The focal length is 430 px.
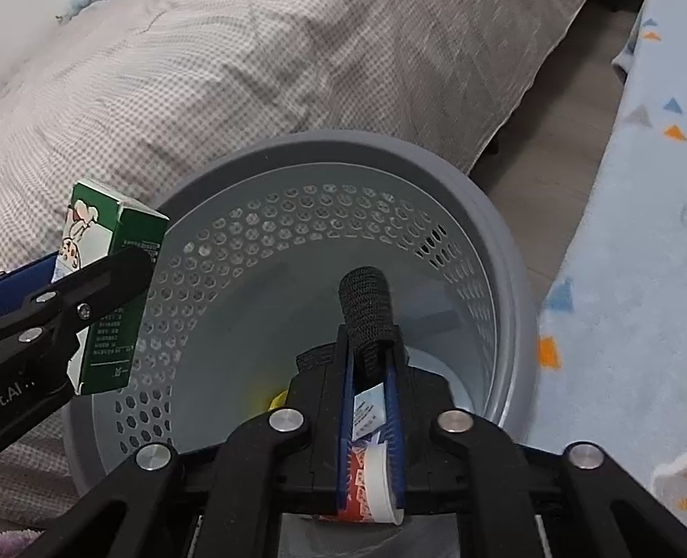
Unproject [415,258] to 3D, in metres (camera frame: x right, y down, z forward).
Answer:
(0.048, -0.013, 0.284)

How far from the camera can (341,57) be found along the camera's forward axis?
388 mm

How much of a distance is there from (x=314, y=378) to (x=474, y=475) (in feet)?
0.149

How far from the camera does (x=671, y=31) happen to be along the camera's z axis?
0.238 meters

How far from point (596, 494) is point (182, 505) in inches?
2.83

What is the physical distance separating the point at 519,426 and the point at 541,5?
77.3 centimetres

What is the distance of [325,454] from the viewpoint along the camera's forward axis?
0.249 ft

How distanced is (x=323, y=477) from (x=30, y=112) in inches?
24.70

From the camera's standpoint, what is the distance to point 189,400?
0.310 m

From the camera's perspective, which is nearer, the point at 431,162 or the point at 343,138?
the point at 431,162

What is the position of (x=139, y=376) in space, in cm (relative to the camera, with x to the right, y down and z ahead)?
(-14.2, 7.1, 26.9)

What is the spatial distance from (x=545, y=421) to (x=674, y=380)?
0.199 feet

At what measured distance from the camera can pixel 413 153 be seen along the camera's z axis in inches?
8.34

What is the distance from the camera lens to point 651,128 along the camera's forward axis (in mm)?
202

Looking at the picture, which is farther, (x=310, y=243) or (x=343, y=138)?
(x=310, y=243)

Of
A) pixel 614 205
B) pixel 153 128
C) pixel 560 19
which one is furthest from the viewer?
pixel 560 19

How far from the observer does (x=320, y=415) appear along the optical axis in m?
0.086

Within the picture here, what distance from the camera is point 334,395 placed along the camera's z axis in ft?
0.300

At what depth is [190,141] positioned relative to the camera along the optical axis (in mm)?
325

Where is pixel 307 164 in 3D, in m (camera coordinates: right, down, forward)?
(-0.023, -0.072, 0.262)

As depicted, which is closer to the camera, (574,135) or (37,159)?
(37,159)

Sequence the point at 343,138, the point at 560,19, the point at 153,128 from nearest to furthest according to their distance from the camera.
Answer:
the point at 343,138 → the point at 153,128 → the point at 560,19

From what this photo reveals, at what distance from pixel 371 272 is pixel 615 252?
0.420 feet
